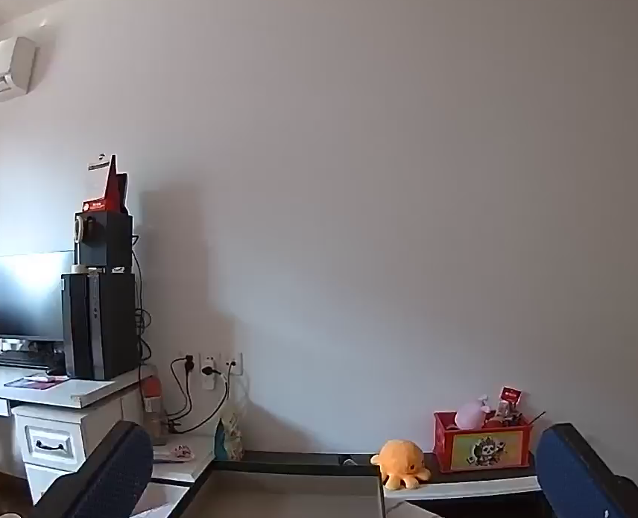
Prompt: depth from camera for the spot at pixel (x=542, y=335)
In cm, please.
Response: 163.6 cm

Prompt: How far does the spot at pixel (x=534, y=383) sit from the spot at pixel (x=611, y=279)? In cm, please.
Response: 55.5 cm

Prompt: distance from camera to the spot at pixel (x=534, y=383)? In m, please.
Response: 1.621 m

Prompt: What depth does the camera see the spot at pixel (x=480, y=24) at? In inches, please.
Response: 69.5 in

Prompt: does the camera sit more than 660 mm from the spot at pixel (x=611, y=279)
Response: Yes

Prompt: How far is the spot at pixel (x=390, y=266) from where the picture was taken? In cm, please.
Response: 170.6 cm

